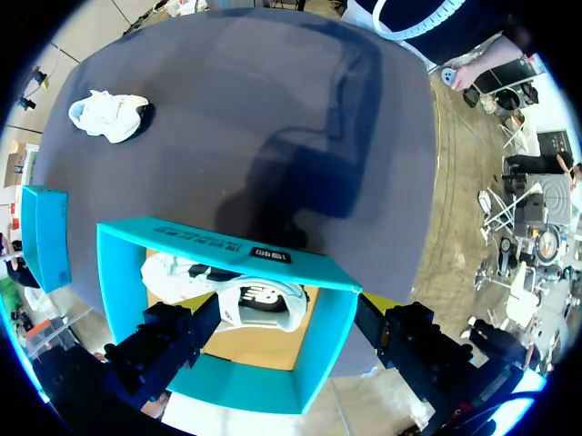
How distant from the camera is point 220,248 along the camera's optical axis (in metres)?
0.238

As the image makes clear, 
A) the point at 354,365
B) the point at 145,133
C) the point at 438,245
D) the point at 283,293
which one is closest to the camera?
the point at 283,293

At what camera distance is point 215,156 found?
0.314m

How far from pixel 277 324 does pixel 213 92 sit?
1.414ft

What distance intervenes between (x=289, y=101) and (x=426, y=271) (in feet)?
5.172

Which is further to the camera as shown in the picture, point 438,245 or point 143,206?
point 438,245

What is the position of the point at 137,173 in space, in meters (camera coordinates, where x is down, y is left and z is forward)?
(-0.104, 0.317, 0.300)

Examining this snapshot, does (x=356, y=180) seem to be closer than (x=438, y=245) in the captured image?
Yes

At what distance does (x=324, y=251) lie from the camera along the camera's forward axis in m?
0.342

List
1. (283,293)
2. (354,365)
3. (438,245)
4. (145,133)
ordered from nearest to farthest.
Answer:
(283,293) → (145,133) → (354,365) → (438,245)

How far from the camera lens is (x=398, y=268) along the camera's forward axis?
1.181ft

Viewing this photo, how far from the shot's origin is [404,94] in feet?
1.088

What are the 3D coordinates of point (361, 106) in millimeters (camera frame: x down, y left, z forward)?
(-240, -149, 327)

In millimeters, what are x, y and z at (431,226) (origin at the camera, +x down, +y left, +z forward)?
(32, -1108, 1205)

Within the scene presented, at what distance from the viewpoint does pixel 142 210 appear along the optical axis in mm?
308

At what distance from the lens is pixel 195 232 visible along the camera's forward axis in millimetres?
292

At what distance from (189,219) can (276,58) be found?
38.2 centimetres

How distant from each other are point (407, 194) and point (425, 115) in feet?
0.761

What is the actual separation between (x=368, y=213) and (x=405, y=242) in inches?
4.45

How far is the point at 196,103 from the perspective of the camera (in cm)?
30.0

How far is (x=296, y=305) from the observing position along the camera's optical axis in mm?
230

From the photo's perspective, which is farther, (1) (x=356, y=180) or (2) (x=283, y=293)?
(1) (x=356, y=180)

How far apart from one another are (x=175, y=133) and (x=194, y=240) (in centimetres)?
22.9
